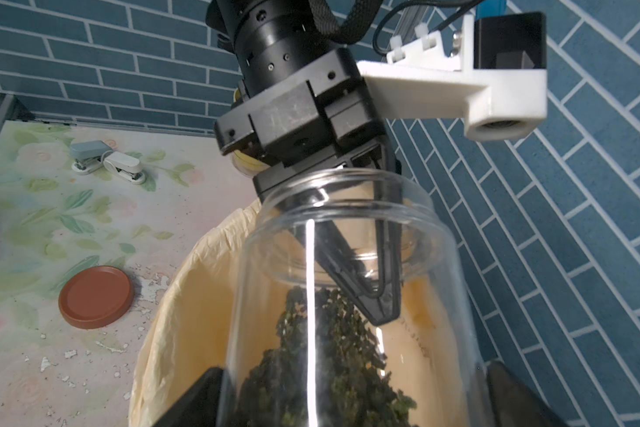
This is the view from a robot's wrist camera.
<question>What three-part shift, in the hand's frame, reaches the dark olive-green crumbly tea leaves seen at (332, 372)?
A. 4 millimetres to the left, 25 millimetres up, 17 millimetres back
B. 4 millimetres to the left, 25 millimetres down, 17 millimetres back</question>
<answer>A.</answer>
